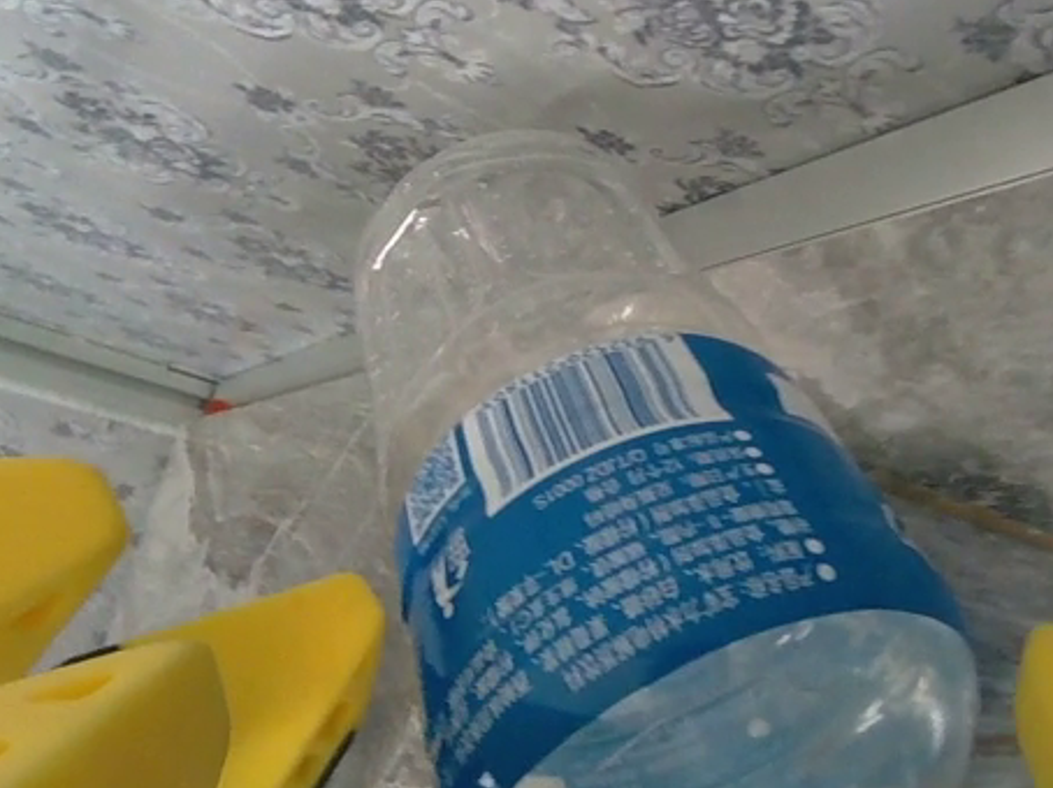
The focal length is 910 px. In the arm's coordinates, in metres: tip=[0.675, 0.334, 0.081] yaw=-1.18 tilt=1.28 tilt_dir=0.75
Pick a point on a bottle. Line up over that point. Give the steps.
Bottle: pixel (696, 664)
Where the gripper would land: (621, 677)
Error right in the picture ≈ 0.021 m
Error up in the picture ≈ -0.005 m
Picture right, in the arm's axes = (cos(yaw), sin(yaw)) = (cos(-1.18), sin(-1.18)) = (0.381, -0.925)
Picture up, in the arm's axes = (-sin(yaw), cos(yaw)) = (0.925, 0.381)
Move = error right × picture right + error up × picture up = 0.021 × (0.381, -0.925) + (-0.005) × (0.925, 0.381) = (0.003, -0.021) m
Target = tip + move = (0.675, 0.334) + (0.003, -0.021) = (0.678, 0.313) m
Distance to move = √(0.003² + (-0.021)²) = 0.021 m
Already lined up (within 0.02 m)? 0.021 ≥ 0.02, so no
